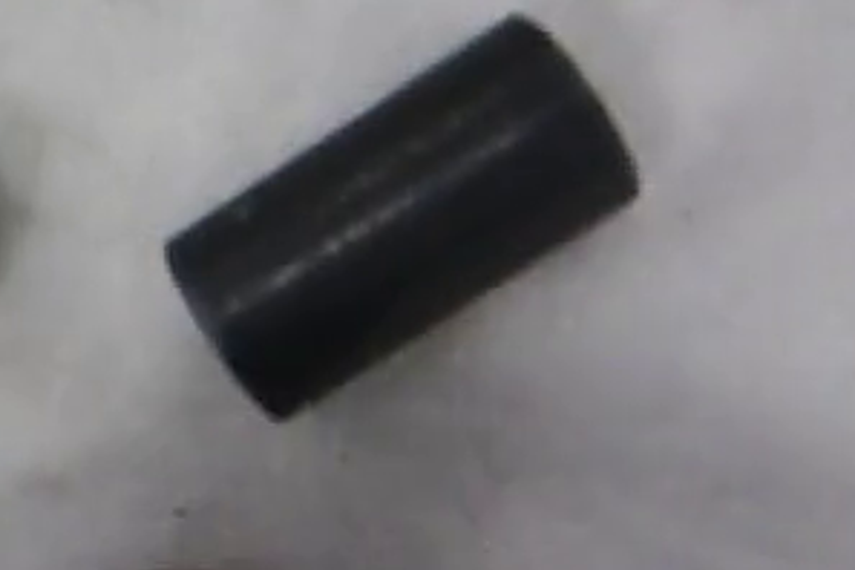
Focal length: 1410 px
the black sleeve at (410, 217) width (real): 1.7 centimeters
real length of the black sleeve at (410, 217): 3.5 centimeters
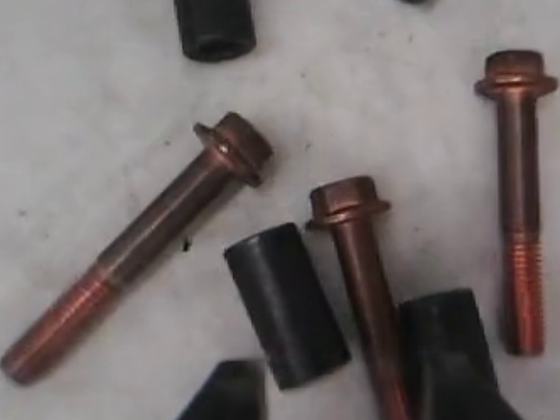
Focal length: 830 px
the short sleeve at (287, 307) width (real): 1.8 centimeters
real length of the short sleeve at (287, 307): 3.5 centimeters
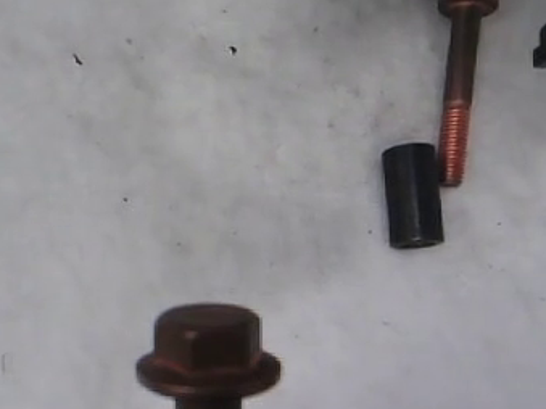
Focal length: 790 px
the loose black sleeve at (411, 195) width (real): 1.7 centimeters
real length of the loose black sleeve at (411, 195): 3.5 centimeters
